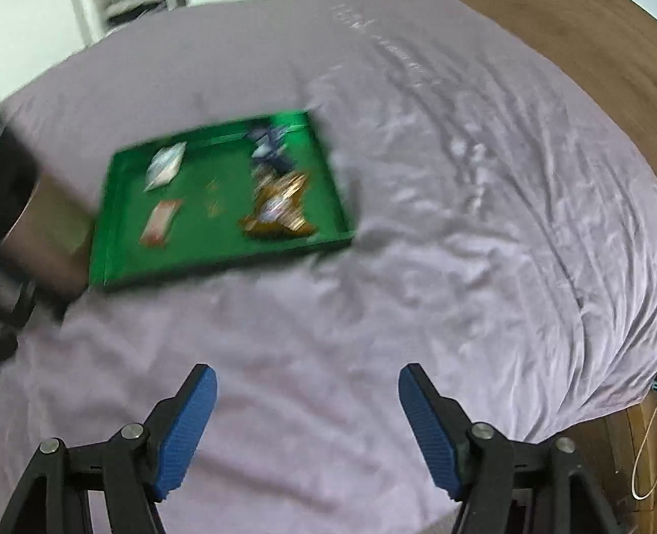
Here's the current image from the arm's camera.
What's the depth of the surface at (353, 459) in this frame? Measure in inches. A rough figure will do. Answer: approx. 9 in
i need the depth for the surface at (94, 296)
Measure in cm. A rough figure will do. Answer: approx. 28 cm
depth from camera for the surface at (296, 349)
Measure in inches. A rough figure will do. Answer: approx. 11 in
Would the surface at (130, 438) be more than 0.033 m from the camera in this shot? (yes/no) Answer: yes
